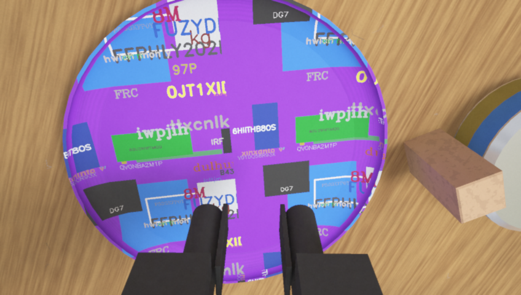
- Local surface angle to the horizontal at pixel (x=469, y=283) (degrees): 0°
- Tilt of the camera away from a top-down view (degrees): 25°
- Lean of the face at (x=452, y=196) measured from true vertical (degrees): 0°
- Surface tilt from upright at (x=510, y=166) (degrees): 90°
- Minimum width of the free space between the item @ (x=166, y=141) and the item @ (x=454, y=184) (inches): 0.6 inches
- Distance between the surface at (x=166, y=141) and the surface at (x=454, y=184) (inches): 5.6 inches
